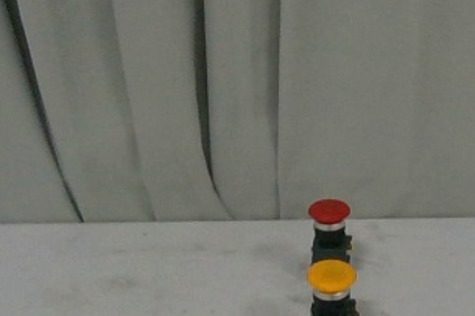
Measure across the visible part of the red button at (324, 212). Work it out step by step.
True span ≈ 3.7 cm
Edge pixels: (309, 212), (349, 212)
Span in pixels = 349 - 309 = 40 px
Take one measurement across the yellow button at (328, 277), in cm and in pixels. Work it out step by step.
True span ≈ 3.7 cm
Edge pixels: (307, 277), (355, 277)
Span in pixels = 355 - 307 = 48 px
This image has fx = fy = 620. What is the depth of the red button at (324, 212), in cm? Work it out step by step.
Distance from the camera = focal length * true span / span in pixels = 620 * 3.7 / 40 = 57.4 cm
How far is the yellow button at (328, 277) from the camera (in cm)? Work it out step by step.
Distance from the camera = focal length * true span / span in pixels = 620 * 3.7 / 48 = 47.8 cm
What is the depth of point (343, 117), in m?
0.619
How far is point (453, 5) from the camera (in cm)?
55.4
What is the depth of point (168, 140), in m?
0.637
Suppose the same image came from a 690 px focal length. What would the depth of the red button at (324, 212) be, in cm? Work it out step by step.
Distance from the camera = focal length * true span / span in pixels = 690 * 3.7 / 40 = 63.8 cm
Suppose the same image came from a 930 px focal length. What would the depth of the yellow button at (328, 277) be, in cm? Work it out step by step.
Distance from the camera = focal length * true span / span in pixels = 930 * 3.7 / 48 = 71.7 cm
